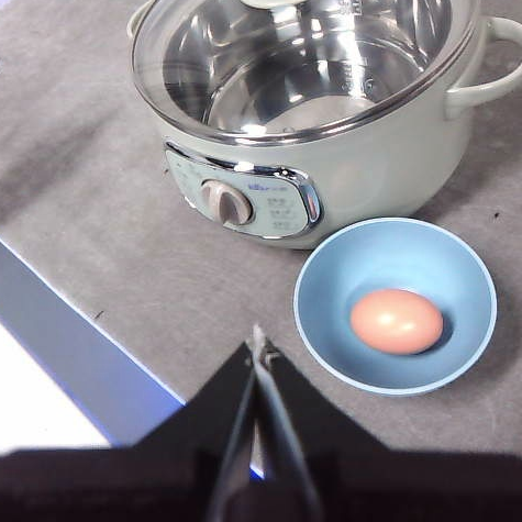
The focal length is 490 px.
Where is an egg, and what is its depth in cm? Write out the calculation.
Pixel: (397, 321)
Endpoints: (349, 318), (443, 325)
Size in pixels = sqrt((443 - 349)^2 + (325 - 318)^2) = 94 px
True size ≈ 6.0 cm
Depth = focal length * true size / size in pixels = 490 * 6.0 / 94 = 31.3 cm
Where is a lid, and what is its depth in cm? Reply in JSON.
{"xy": [304, 55], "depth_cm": 44.9}
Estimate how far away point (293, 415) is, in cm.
9.0
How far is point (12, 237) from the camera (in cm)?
49.0
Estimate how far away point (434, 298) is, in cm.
34.4
